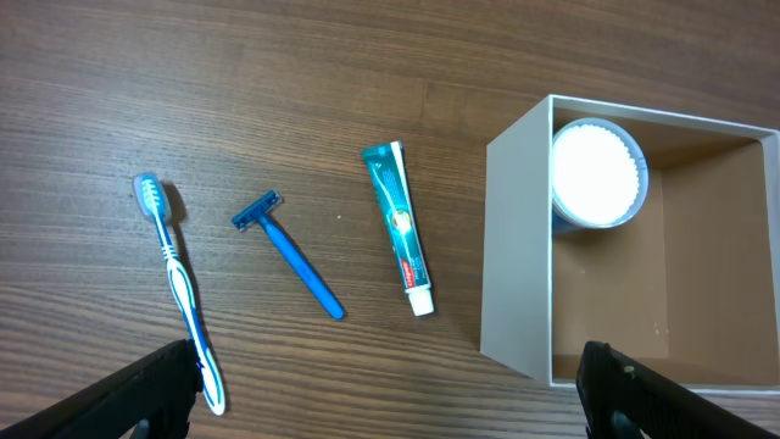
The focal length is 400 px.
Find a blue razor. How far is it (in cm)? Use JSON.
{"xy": [256, 212], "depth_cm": 30.6}
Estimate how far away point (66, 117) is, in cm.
30.6
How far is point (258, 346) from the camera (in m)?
0.30
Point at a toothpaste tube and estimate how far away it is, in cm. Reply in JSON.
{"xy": [383, 156], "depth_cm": 33.3}
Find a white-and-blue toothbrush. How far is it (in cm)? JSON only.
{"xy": [150, 194], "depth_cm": 28.5}
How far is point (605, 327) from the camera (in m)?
0.35
